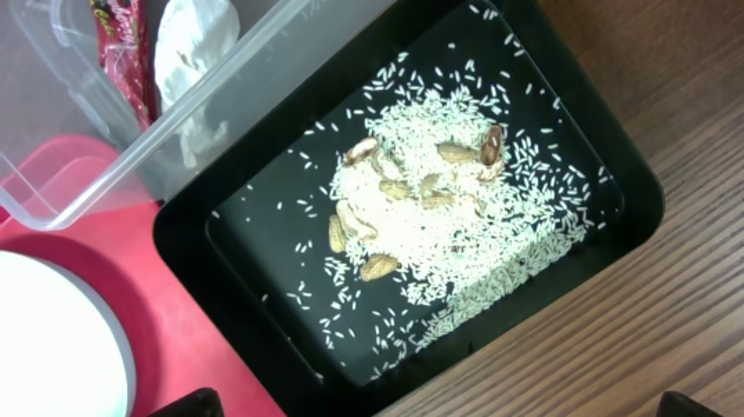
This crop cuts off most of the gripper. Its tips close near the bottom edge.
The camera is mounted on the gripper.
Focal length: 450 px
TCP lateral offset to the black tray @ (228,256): left by 0.15 m
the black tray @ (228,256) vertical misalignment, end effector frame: down by 0.07 m
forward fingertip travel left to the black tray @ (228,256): 0.21 m
